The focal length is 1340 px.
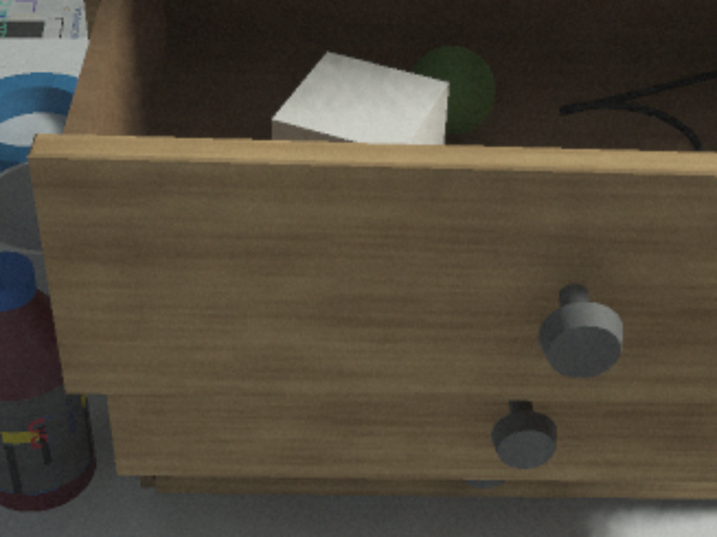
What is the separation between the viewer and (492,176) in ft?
1.370

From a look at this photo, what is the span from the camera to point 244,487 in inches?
29.18

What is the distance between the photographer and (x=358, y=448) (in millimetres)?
592

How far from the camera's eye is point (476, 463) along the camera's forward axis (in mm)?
599

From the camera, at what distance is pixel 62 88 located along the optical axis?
1011 mm

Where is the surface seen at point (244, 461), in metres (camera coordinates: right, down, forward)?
(-0.050, 0.085, 0.597)

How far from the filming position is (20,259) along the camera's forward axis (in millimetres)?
676

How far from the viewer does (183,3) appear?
0.647 m

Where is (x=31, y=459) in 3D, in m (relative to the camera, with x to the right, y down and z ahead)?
(-0.172, 0.100, 0.716)

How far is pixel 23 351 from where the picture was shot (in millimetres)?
675

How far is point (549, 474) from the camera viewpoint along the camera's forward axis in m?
0.604

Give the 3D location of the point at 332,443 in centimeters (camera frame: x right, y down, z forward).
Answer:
(-1.1, 7.7, 59.0)
